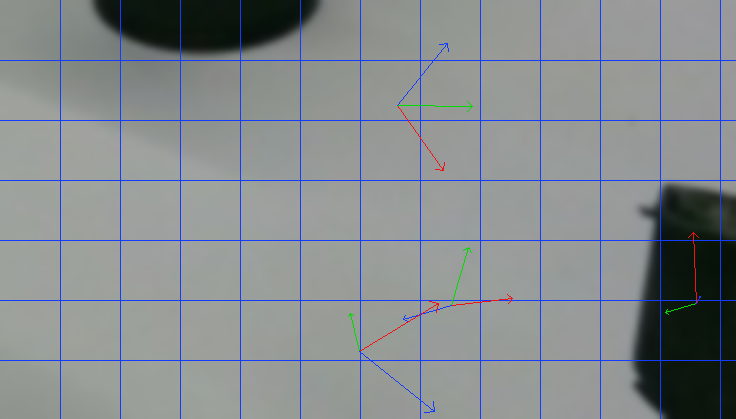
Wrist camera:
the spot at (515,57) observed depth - 0.318m
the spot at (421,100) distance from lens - 0.295m
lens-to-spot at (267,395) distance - 0.208m
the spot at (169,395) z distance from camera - 0.205m
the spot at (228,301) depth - 0.227m
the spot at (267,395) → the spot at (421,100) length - 0.121m
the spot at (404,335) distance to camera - 0.225m
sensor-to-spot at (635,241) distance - 0.257m
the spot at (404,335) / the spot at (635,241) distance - 0.071m
